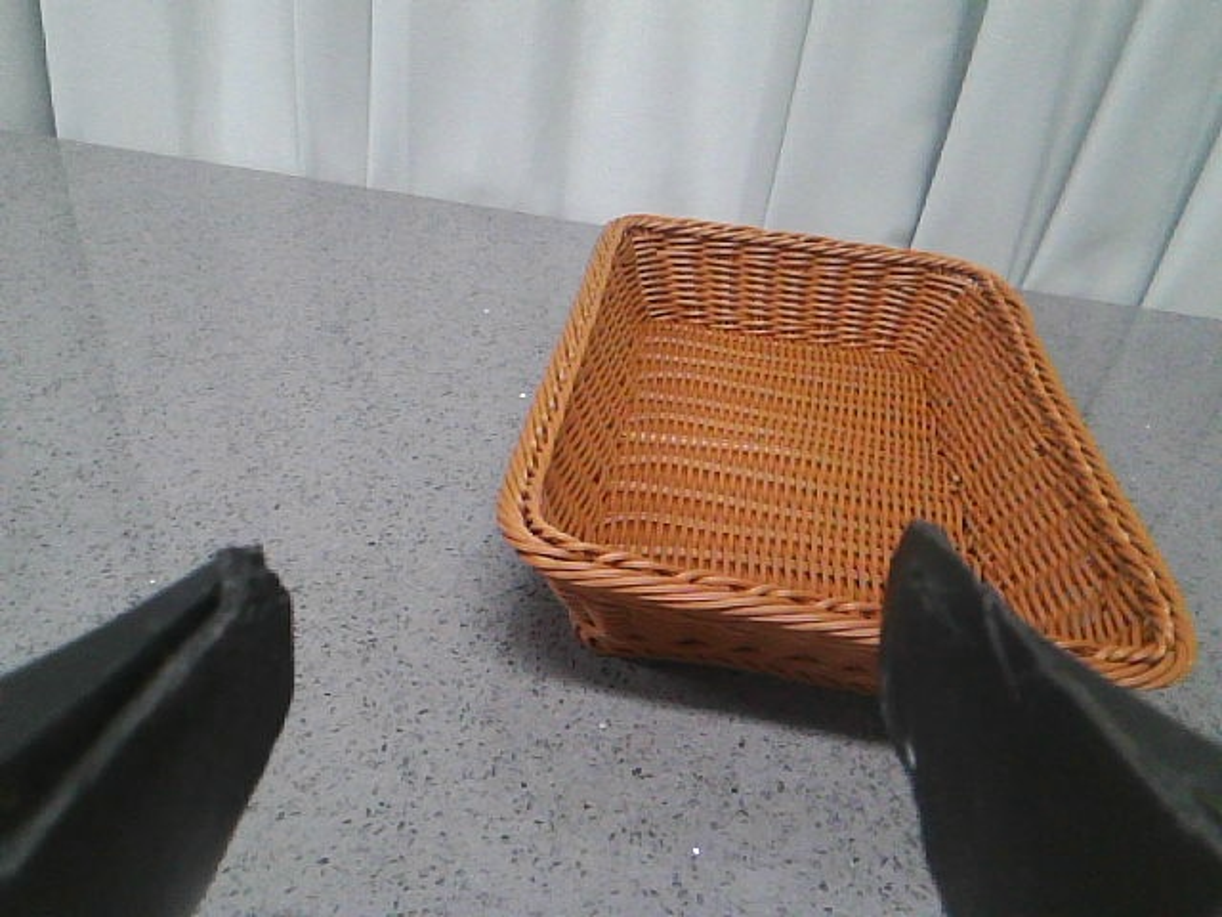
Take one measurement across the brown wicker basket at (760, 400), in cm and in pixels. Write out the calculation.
Physical span ≈ 24.2 cm
Edges: (528, 419), (1129, 505)
Span in the image = sqrt((1129 - 528)^2 + (505 - 419)^2) = 607 px
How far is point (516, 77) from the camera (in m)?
0.698
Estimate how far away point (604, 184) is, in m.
0.739
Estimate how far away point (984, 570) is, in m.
0.418
